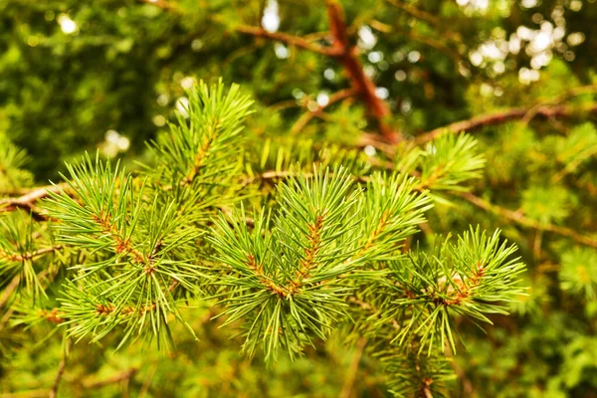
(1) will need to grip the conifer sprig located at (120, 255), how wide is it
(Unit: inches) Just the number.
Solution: 4.2
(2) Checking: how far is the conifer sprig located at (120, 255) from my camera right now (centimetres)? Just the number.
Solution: 44.3
